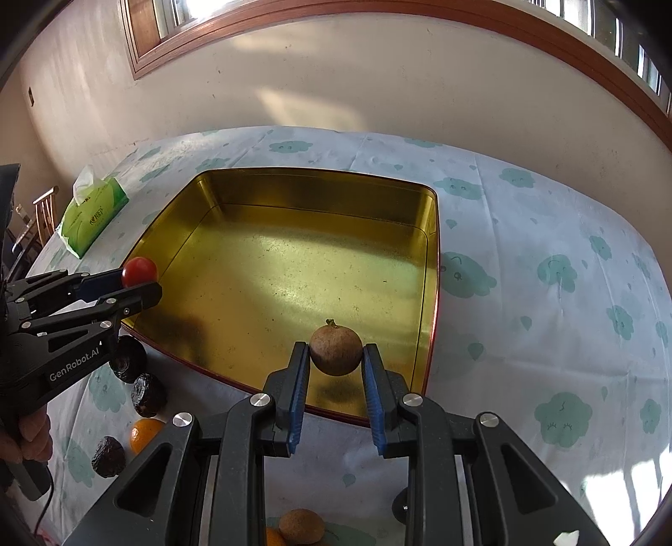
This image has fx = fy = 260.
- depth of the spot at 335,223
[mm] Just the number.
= 236
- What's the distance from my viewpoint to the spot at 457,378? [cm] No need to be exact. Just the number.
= 15
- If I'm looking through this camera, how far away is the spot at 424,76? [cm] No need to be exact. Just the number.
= 33
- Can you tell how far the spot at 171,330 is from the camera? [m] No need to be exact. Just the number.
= 0.18
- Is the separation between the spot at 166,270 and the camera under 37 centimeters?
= Yep.
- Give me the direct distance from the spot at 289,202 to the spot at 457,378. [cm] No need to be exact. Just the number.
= 21
